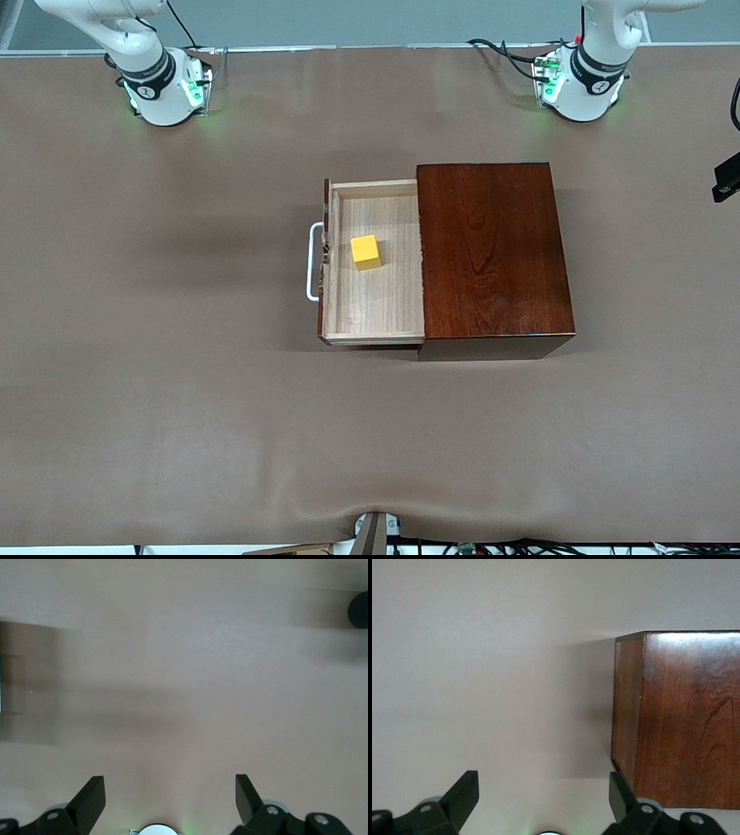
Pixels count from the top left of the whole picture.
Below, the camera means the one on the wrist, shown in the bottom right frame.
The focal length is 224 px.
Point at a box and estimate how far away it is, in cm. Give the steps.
Location: (682, 719)
Edges: (675, 631), (675, 808)
Size in pixels = 808 - 631 = 177 px
True size ≈ 34.4 cm
Distance = focal length · true size / size in pixels = 224 · 34.4 / 177 = 43.5 cm
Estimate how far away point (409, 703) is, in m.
0.63
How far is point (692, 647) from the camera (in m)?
0.38
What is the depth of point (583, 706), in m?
0.62
